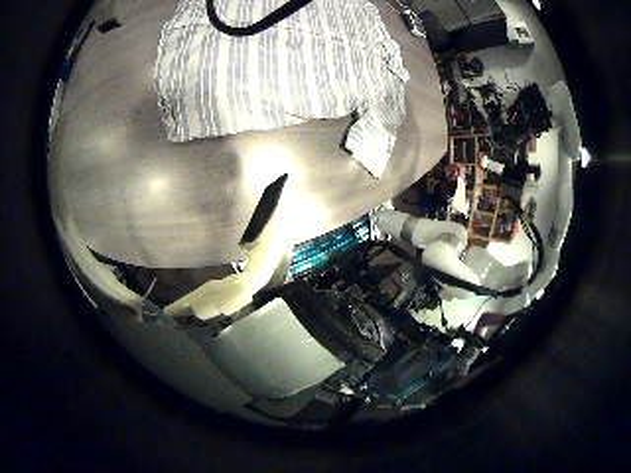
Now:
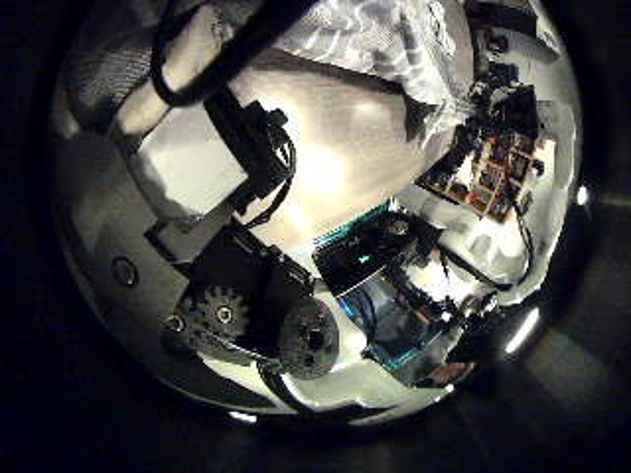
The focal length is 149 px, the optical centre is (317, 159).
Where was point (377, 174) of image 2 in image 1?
[339, 188]
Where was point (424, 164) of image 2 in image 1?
[396, 185]
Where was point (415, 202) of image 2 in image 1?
[394, 225]
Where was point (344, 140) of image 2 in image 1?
[301, 154]
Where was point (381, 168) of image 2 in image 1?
[343, 183]
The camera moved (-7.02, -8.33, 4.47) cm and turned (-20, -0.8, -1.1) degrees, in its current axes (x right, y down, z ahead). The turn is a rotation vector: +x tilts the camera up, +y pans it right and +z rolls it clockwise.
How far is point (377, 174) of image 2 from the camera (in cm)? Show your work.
Same point in image 1: (339, 188)
Lens distortion: small
Corrected for the turn = (339, 188) rotated by (20, 0.8, 1.1) degrees = (341, 136)
Disparity in y = 136 - 174 = -38 px
Pixels from centre = 136 - 159 = -23 px
Depth = (focal length * move down - pixels from centre * move ahead) / disparity = (149 * (-8.33) - (-23) * 4.47) / (-38) = (-1241.17 - (-102.81)) / (-38) = -1138.36 / (-38) = 30.0 cm
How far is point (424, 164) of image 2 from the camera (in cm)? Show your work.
Same point in image 1: (396, 185)
Lens distortion: too large to triangulate
Estimated depth ~ 39.9 cm
